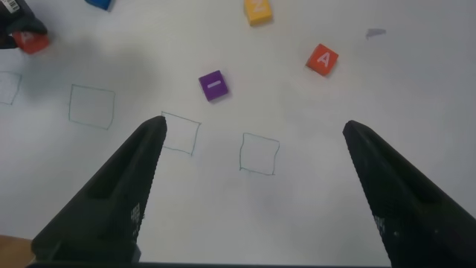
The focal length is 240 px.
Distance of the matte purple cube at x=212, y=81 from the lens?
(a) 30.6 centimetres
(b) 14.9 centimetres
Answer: (a) 30.6 centimetres
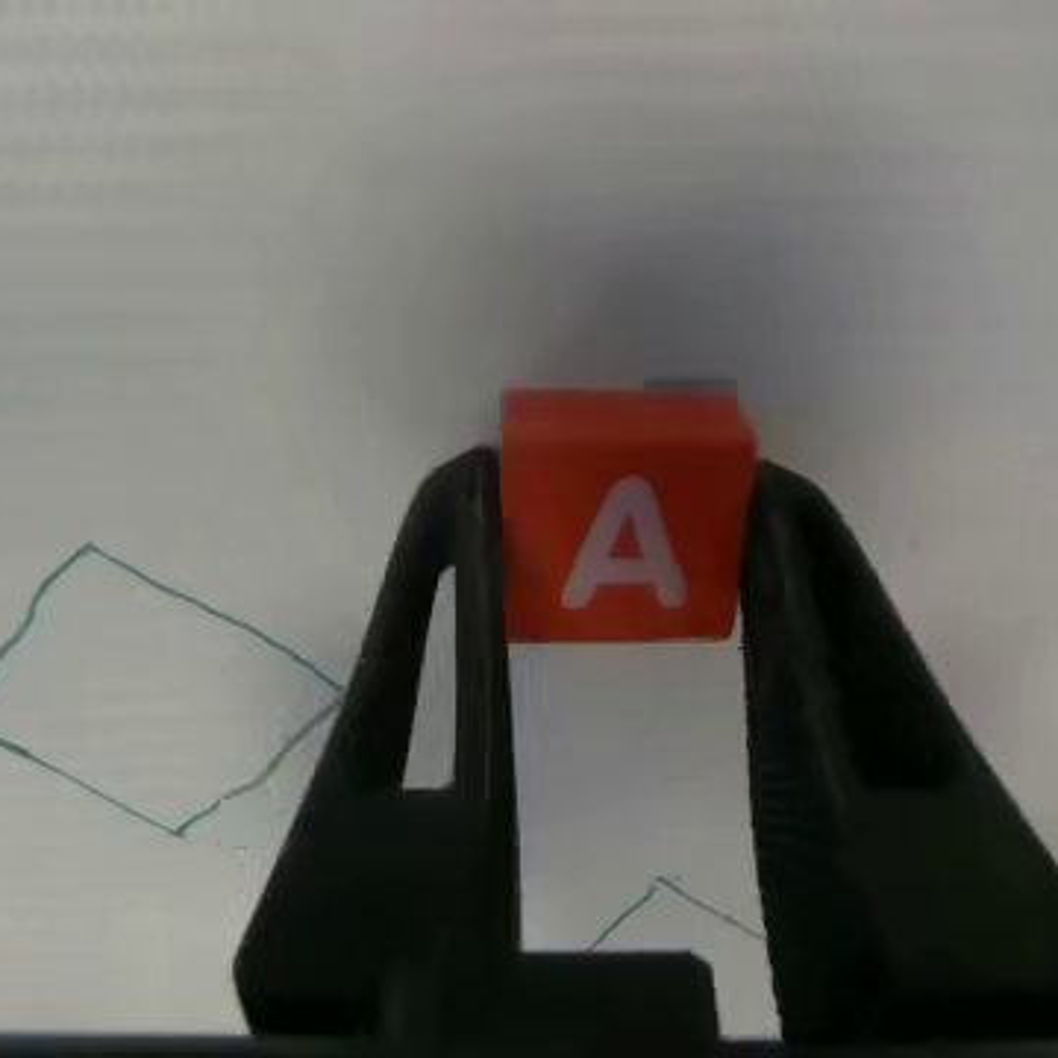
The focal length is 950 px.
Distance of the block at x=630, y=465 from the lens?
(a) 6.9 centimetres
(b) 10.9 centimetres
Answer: (b) 10.9 centimetres
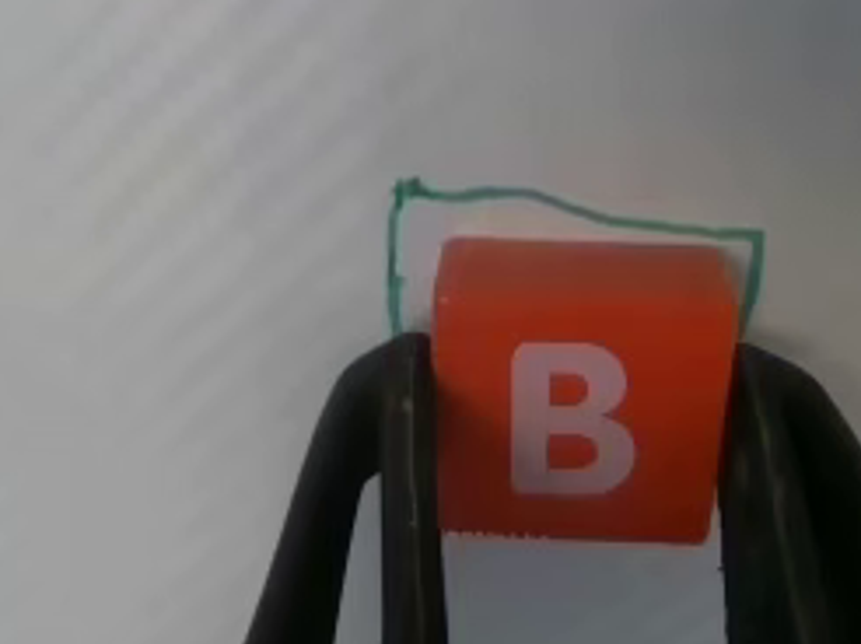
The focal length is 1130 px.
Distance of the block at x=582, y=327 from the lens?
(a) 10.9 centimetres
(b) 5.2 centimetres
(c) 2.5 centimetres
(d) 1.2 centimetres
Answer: (a) 10.9 centimetres
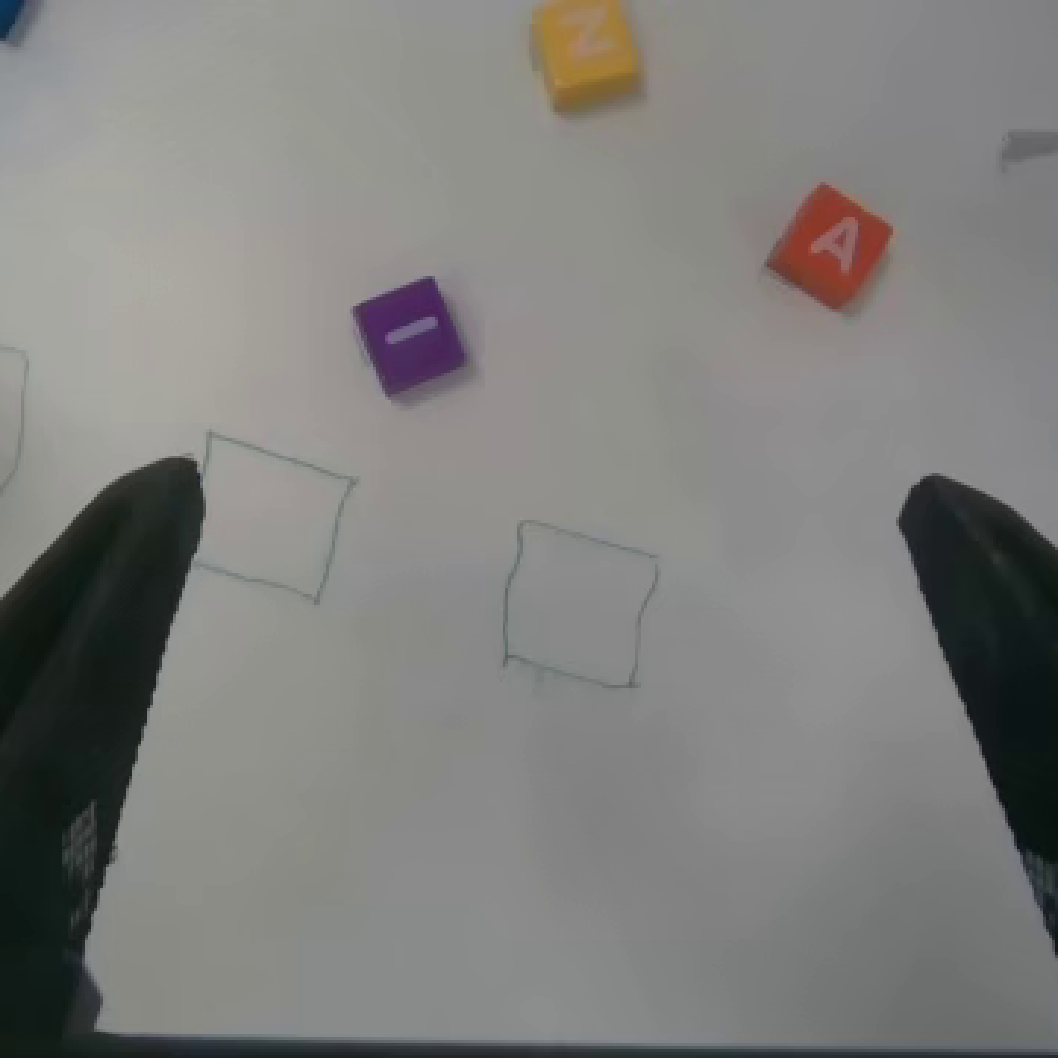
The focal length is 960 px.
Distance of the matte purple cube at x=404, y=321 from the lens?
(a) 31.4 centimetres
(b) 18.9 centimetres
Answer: (a) 31.4 centimetres
